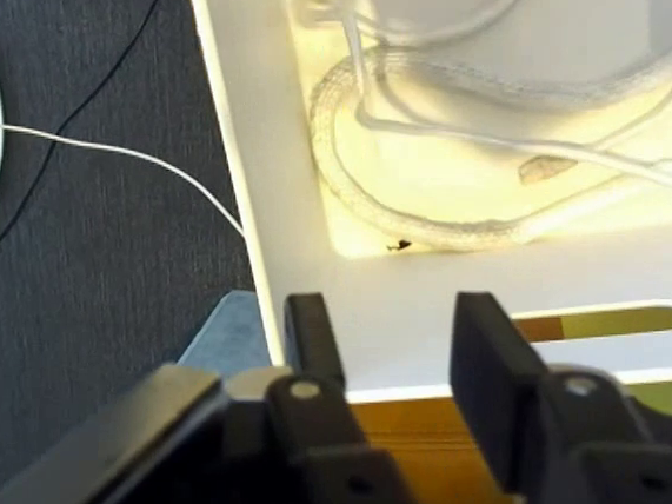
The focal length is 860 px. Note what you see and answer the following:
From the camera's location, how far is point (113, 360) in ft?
4.648

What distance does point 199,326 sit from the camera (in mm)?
1379

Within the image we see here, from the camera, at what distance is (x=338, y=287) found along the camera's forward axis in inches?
20.58

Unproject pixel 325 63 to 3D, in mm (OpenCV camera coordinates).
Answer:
(-7, -111, 508)

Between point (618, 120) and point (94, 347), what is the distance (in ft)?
3.594

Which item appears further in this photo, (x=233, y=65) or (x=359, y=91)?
(x=359, y=91)

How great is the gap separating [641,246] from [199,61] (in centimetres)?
84.3

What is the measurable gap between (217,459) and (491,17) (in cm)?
41.6

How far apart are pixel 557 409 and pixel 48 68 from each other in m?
1.261

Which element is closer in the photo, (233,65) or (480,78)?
(233,65)

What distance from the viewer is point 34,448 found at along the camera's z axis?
149.8 centimetres

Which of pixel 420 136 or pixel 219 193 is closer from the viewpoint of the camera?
pixel 420 136

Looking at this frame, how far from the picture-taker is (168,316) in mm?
1376

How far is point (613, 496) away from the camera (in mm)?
100

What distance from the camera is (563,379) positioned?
0.446 feet

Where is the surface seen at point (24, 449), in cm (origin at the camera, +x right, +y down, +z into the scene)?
(-56.2, 35.6, 150.4)

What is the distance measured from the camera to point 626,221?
51.9 cm

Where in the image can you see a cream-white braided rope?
(438,232)
